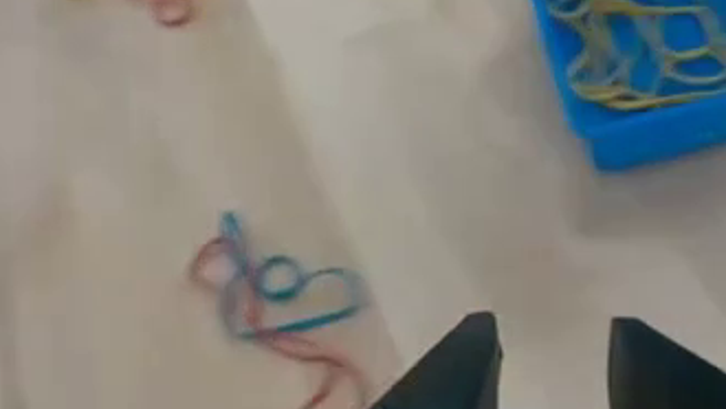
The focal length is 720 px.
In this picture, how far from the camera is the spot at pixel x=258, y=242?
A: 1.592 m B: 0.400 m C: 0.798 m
B
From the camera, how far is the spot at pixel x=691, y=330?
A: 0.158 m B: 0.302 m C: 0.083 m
B
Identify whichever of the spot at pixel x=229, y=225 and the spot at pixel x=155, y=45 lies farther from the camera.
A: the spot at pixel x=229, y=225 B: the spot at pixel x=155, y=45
B
